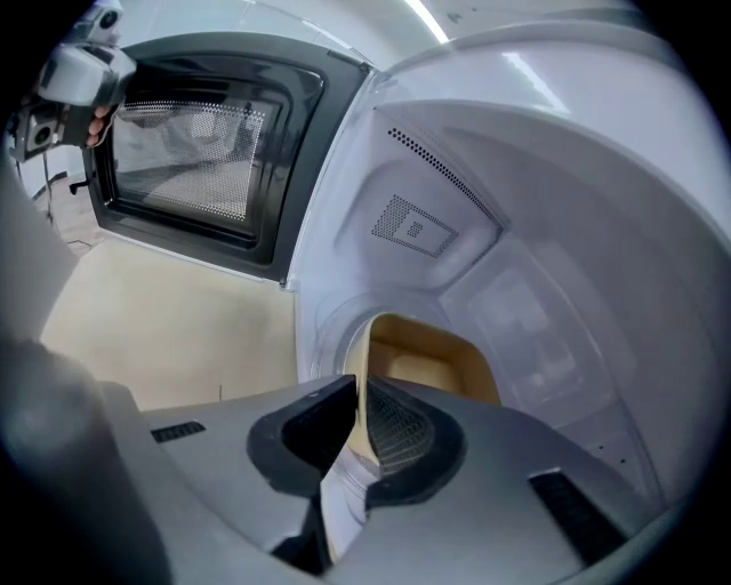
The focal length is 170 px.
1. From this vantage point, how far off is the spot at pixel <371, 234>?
19.5 centimeters
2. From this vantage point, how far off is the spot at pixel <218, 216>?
14.2 centimeters
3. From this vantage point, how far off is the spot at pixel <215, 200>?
13.0 centimeters
